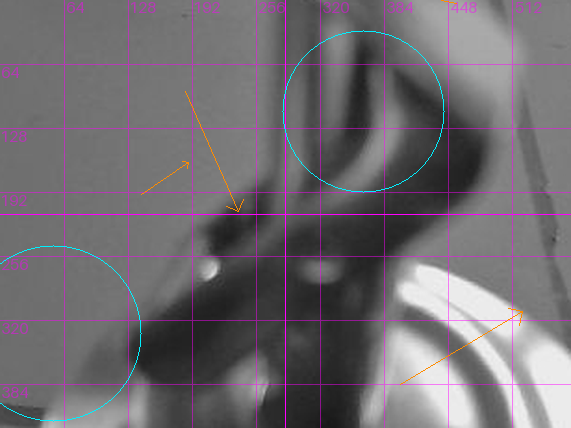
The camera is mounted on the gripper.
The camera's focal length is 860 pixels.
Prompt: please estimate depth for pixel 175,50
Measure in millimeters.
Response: about 542 millimetres

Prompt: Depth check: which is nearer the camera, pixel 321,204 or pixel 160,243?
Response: pixel 321,204

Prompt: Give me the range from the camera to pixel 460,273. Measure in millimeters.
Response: about 420 millimetres

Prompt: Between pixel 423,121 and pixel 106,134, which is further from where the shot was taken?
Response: pixel 106,134

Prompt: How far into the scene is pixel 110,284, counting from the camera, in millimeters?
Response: about 393 millimetres

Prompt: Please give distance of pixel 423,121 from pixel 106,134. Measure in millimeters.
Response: about 356 millimetres

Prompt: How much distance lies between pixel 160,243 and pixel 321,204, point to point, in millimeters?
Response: about 270 millimetres

